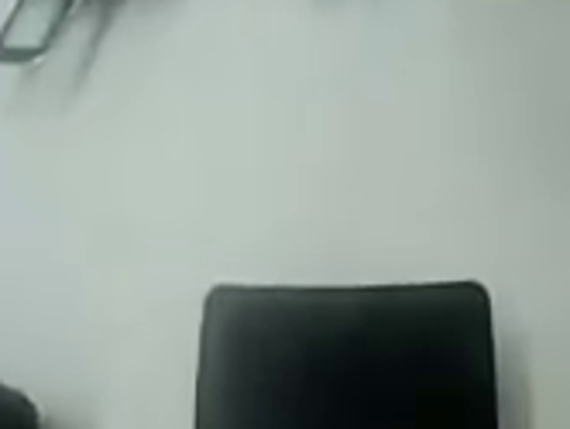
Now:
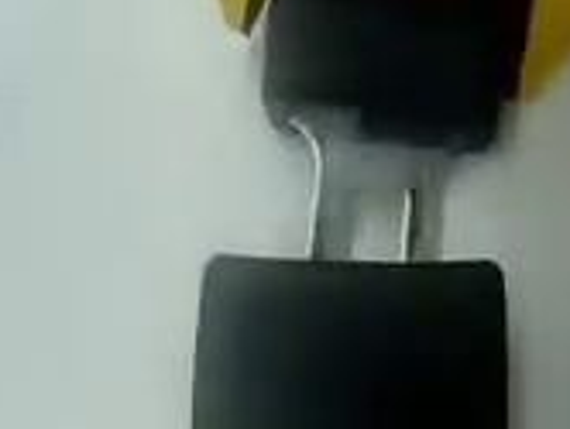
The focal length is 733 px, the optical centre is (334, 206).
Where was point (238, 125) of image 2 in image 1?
out of view
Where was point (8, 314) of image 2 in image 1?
out of view
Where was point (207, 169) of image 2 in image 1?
out of view
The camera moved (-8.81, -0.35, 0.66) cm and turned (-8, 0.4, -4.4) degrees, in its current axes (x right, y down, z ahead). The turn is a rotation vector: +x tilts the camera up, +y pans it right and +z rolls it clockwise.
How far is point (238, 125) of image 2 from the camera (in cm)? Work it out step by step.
In image 1: out of view, so can't triangulate
Depth ≈ 15.1 cm
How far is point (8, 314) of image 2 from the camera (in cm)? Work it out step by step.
In image 1: out of view, so can't triangulate
Depth ≈ 13.6 cm
